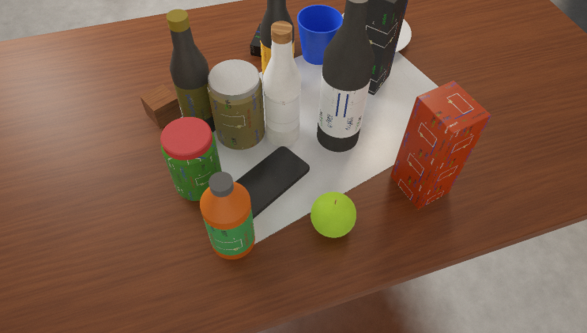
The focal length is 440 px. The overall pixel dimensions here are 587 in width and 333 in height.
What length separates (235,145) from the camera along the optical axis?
0.766 m

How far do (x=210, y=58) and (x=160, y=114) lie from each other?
0.202 metres

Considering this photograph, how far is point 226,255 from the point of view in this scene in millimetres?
652

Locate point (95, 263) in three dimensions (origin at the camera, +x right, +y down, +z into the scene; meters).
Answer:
(-0.290, 0.143, 0.659)

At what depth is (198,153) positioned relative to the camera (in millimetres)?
629

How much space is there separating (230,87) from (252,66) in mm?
56

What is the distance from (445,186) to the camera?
0.705 meters

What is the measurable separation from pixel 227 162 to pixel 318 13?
1.212ft

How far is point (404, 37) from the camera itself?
37.21 inches

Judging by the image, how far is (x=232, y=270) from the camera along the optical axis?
0.654 m

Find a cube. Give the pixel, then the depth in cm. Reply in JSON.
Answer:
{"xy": [161, 106], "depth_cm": 77.7}

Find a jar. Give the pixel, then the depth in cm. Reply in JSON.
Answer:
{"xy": [237, 104], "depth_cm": 68.4}

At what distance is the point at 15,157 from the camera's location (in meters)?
0.770

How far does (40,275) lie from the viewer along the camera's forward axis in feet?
2.126

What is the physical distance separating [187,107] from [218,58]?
0.224m

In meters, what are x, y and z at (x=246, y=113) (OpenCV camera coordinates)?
(-0.075, -0.084, 0.706)

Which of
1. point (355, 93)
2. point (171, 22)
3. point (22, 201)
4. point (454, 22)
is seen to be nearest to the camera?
point (171, 22)

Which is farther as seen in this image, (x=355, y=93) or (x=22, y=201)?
(x=22, y=201)

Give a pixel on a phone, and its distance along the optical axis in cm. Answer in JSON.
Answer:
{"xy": [272, 178], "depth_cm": 73.9}

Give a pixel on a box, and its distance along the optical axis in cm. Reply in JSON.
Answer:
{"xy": [438, 142], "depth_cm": 59.9}

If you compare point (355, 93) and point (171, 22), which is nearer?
point (171, 22)
